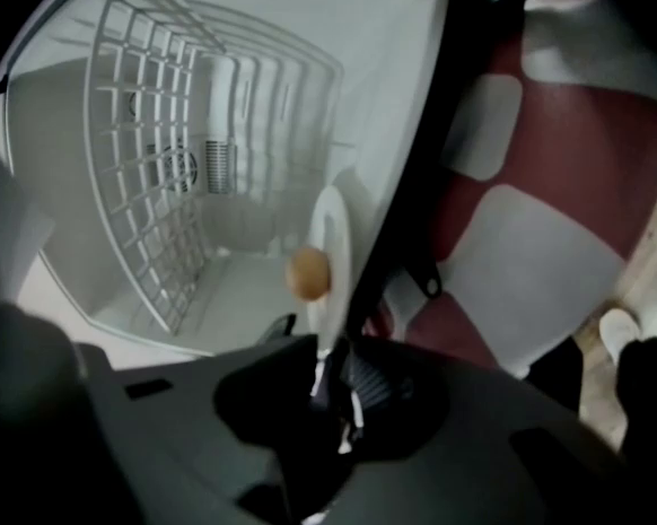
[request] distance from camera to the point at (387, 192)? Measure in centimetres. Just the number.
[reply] 9.0
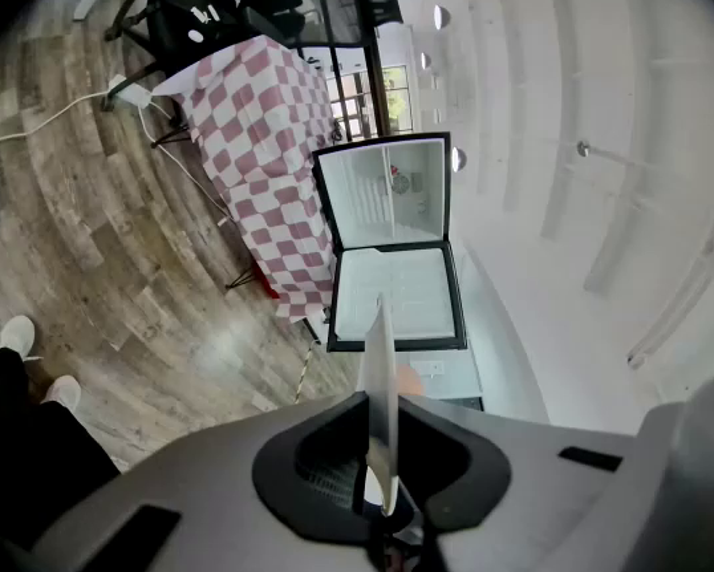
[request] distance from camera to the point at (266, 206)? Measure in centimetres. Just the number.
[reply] 67.0
